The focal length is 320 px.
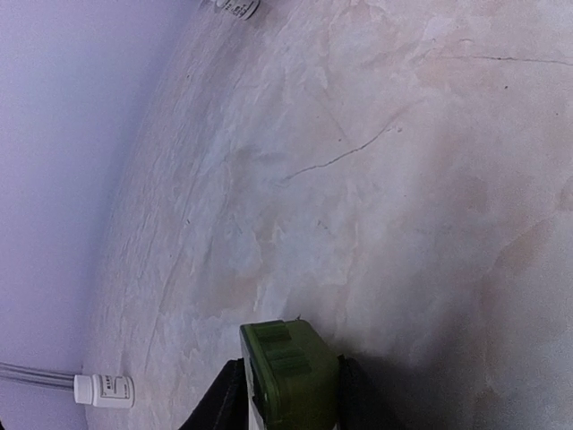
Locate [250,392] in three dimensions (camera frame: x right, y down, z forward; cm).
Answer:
(-1.2, 5.5, 8.7)

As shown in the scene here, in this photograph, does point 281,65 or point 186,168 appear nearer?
point 281,65

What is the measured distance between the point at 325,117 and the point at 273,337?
0.097m

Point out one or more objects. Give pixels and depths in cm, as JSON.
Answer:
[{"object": "single green container", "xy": [288, 369], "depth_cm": 7.8}]

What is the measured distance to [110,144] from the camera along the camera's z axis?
543mm

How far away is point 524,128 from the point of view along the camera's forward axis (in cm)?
7.1

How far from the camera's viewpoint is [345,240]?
11.4 centimetres

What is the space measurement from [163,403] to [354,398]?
196 millimetres

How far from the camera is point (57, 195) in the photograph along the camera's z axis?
507 millimetres

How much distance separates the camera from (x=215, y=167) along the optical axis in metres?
0.215

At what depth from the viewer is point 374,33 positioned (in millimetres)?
127

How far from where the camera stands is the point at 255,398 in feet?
0.271

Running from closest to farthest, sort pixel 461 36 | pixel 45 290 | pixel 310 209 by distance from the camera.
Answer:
pixel 461 36
pixel 310 209
pixel 45 290

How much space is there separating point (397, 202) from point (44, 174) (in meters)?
0.636

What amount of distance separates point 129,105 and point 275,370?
24.08 inches

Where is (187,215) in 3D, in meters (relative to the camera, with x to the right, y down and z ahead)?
(-0.076, 0.000, 0.234)

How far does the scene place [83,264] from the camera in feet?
1.870

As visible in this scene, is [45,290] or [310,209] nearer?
[310,209]
